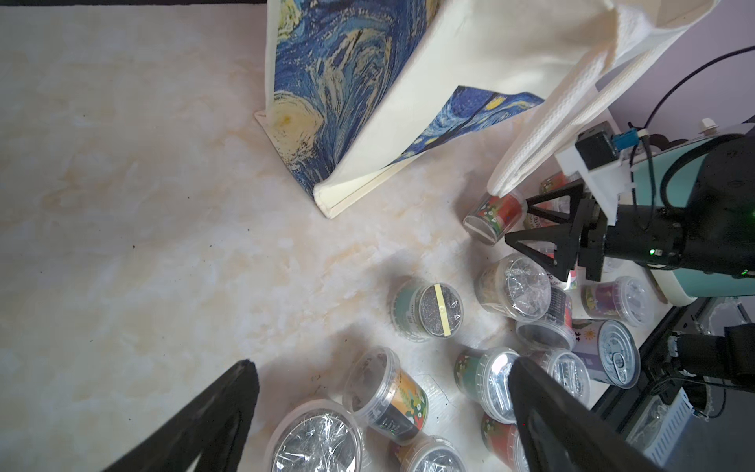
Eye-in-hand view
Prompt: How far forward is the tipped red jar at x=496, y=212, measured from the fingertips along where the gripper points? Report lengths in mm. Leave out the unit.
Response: 266

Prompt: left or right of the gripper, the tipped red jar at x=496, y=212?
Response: right

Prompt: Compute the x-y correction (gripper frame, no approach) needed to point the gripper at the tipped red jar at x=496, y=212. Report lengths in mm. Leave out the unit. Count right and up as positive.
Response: (158, -58)

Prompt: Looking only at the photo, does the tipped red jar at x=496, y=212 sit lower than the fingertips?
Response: no

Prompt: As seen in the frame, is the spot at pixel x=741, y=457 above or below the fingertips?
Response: below

